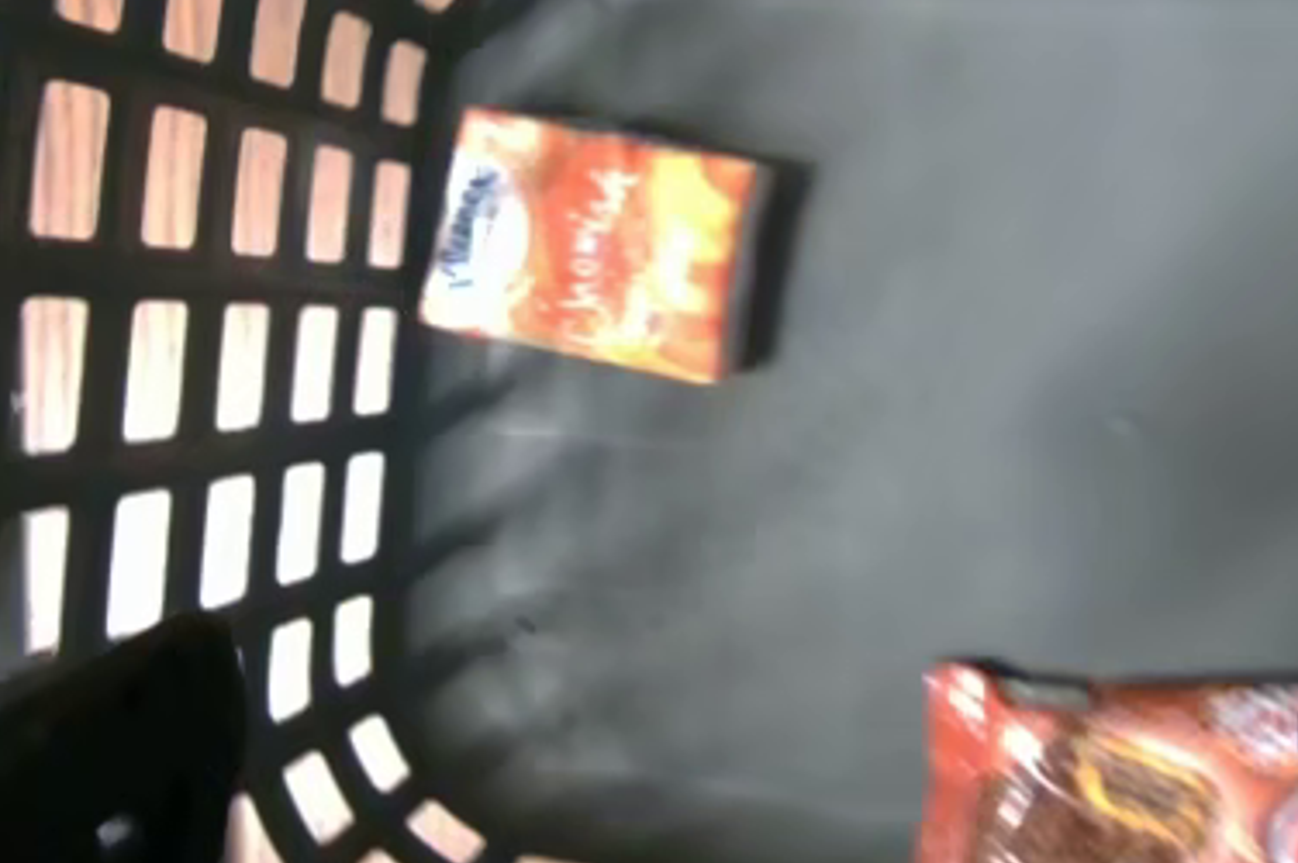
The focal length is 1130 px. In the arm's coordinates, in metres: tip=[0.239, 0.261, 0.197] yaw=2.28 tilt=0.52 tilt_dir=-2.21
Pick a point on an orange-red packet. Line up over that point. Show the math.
Orange-red packet: at (598, 219)
Going straight down, the gripper lands at: (852, 456)
Offset right in the picture ≈ -0.057 m
Offset up in the picture ≈ 0.057 m
Picture right, in the arm's axes = (cos(yaw), sin(yaw)) = (cos(2.28), sin(2.28)) = (-0.651, 0.759)
Picture up, in the arm's axes = (-sin(yaw), cos(yaw)) = (-0.759, -0.651)
Move = offset right × picture right + offset up × picture up = -0.057 × (-0.651, 0.759) + 0.057 × (-0.759, -0.651) = (-0.006, -0.080) m
Goal = tip + move = (0.239, 0.261) + (-0.006, -0.080) = (0.233, 0.181) m
Distance to move = √((-0.006)² + (-0.080)²) = 0.080 m
Already lined up (within 0.02 m)? 0.080 ≥ 0.02, so no
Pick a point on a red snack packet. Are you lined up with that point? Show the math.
Red snack packet: at (1113, 785)
Going straight down, the gripper lands at: (852, 456)
Offset right in the picture ≈ 0.059 m
Offset up in the picture ≈ -0.069 m
Picture right, in the arm's axes = (cos(yaw), sin(yaw)) = (cos(2.28), sin(2.28)) = (-0.651, 0.759)
Picture up, in the arm's axes = (-sin(yaw), cos(yaw)) = (-0.759, -0.651)
Move = offset right × picture right + offset up × picture up = 0.059 × (-0.651, 0.759) + (-0.069) × (-0.759, -0.651) = (0.014, 0.090) m
Goal = tip + move = (0.239, 0.261) + (0.014, 0.090) = (0.253, 0.351) m
Distance to move = √(0.014² + 0.090²) = 0.091 m
Lined up (within 0.02 m)? 0.091 ≥ 0.02, so no
